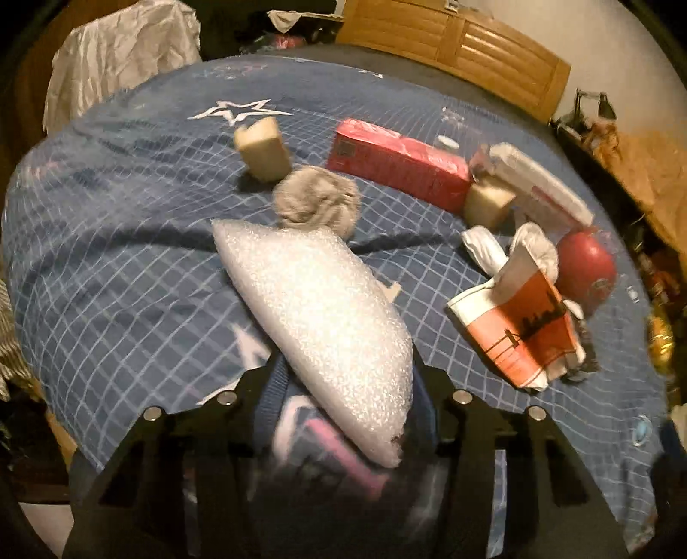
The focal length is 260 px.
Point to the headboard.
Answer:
(454, 47)

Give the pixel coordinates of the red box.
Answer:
[399, 168]

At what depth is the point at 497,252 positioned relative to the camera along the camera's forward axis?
0.179m

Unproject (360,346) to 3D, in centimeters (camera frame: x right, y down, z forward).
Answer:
(0.5, 2.3, 9.6)

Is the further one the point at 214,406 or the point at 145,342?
the point at 145,342

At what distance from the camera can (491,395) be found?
128mm

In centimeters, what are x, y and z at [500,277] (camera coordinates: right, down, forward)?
(10.1, -0.5, 15.1)

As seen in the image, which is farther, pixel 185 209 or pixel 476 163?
pixel 476 163

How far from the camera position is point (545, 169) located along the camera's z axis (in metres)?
0.432

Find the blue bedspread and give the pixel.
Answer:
(107,257)

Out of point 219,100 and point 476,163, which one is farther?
point 219,100

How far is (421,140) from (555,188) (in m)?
0.218

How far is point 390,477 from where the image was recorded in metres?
0.091

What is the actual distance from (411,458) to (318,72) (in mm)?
787

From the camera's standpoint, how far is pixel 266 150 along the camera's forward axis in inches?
6.57

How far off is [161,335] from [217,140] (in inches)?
8.51

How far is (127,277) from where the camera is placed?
0.384 feet

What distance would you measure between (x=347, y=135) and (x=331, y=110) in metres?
0.197

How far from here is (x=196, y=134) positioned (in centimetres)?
22.9

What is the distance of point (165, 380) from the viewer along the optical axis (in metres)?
0.095
